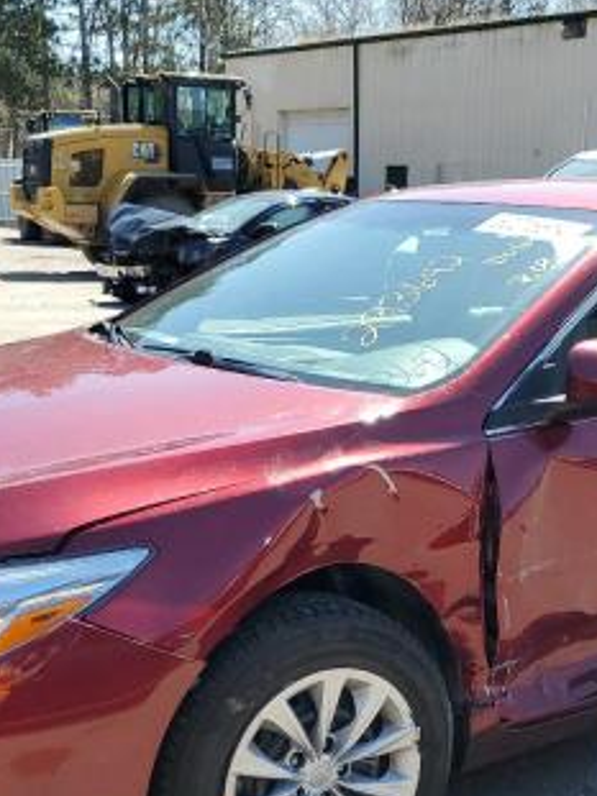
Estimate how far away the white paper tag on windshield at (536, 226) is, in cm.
367.1
